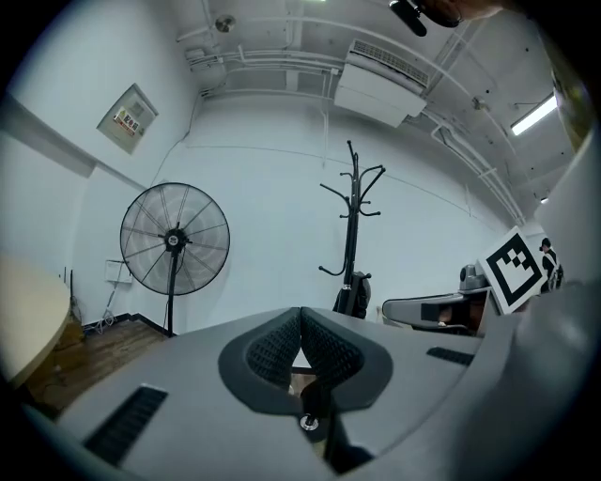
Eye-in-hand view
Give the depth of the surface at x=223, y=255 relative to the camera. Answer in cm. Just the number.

108.7

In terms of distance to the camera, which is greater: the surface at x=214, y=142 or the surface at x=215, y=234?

surface at x=214, y=142

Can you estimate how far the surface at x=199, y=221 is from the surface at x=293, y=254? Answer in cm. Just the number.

84.8

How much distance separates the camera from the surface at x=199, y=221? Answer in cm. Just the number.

98.5

